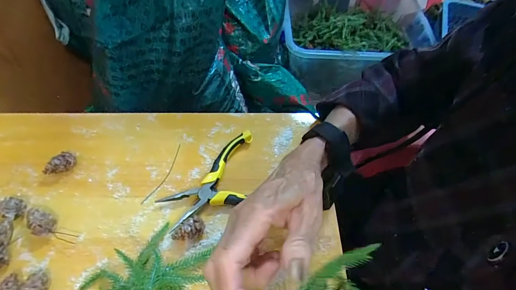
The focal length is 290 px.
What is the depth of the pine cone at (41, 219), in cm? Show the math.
Edge pixels: (26, 221), (57, 221)
Actual size: about 3.3 cm
Size in the image = 57 - 26 = 31 px
Depth = focal length * actual size / size in the image = 290 * 3.3 / 31 = 30.9 cm
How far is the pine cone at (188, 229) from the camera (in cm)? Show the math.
Edge pixels: (171, 233), (204, 233)
Actual size: about 3.6 cm
Size in the image = 204 - 171 = 33 px
Depth = focal length * actual size / size in the image = 290 * 3.6 / 33 = 31.6 cm
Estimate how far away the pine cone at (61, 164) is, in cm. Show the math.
Edge pixels: (43, 173), (75, 154)
Actual size: about 4.5 cm
Size in the image = sqrt((75 - 43)^2 + (173 - 154)^2) = 37 px
Depth = focal length * actual size / size in the image = 290 * 4.5 / 37 = 35.3 cm
